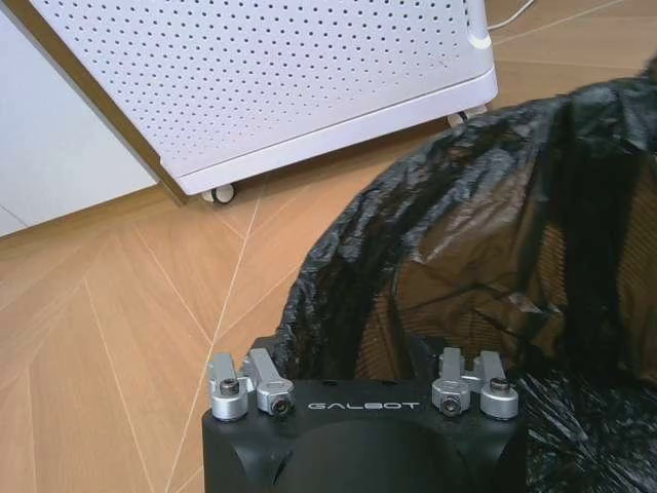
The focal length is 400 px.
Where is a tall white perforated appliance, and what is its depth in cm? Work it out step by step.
Location: (240, 89)
Opposite edges: (112, 97), (493, 97)
Span in the image = 493 − 112 = 381 px
Real span ≈ 60.1 cm
Depth = focal length × real span / span in the image = 400 × 60.1 / 381 = 63.1 cm
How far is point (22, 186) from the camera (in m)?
0.889
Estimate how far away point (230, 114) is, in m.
0.655
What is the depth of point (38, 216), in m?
0.967
